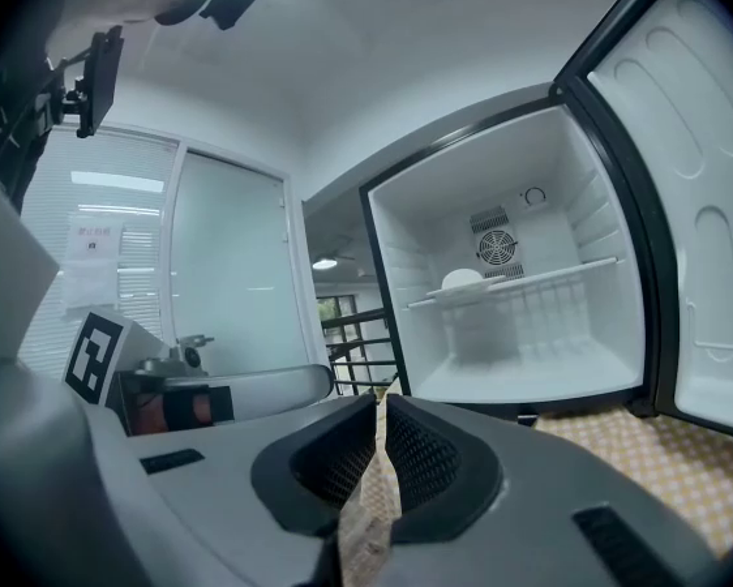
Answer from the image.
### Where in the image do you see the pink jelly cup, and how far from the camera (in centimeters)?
pink jelly cup not found

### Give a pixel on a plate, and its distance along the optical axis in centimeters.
(462, 281), 31.6 cm

